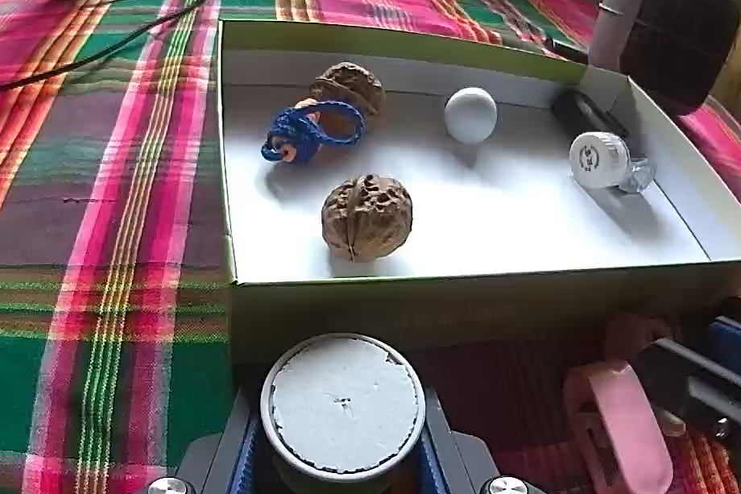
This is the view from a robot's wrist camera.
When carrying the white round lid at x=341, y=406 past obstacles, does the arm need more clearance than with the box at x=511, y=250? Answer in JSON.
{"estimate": "no"}

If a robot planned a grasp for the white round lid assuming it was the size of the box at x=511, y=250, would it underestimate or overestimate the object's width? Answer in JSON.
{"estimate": "overestimate"}

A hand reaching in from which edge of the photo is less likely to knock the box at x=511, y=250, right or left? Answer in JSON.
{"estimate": "left"}

